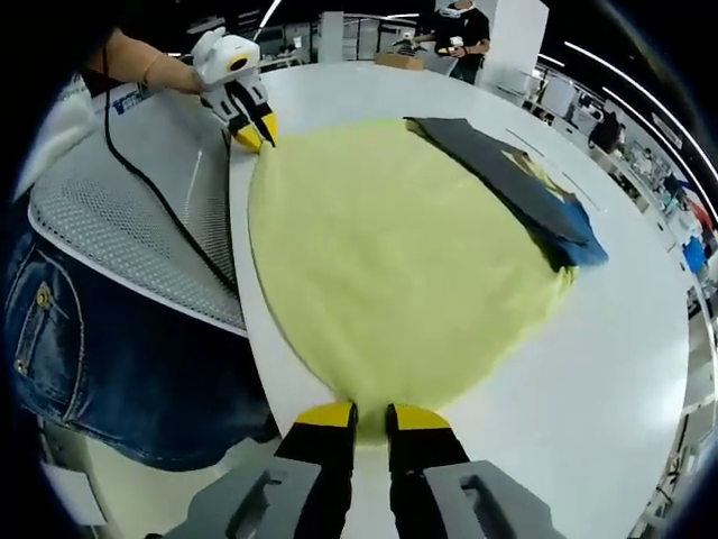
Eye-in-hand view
<question>Pixel <463, 321> is how far from the camera (m)?</question>
<answer>Around 0.142 metres.</answer>
<question>Judging by depth only, is pixel <454, 398> nearer to the viewer than pixel <481, 298>? Yes or no?</question>
<answer>Yes</answer>
<question>What's the depth to pixel <273, 392> (m)?</question>
<answer>0.117 metres, roughly.</answer>
<question>Can you tell how far pixel <471, 206> is from the camera (m)?</question>
<answer>About 0.200 metres from the camera.</answer>
<question>What's the depth of pixel <248, 297> in this frame (m)?</question>
<answer>0.147 metres.</answer>
<question>How far is pixel <463, 321> located from pixel <471, 206> (m)?</question>
<answer>Roughly 0.122 metres.</answer>
<question>Depth of pixel <337, 250> from the viewer (m)?</question>
<answer>0.164 metres from the camera.</answer>
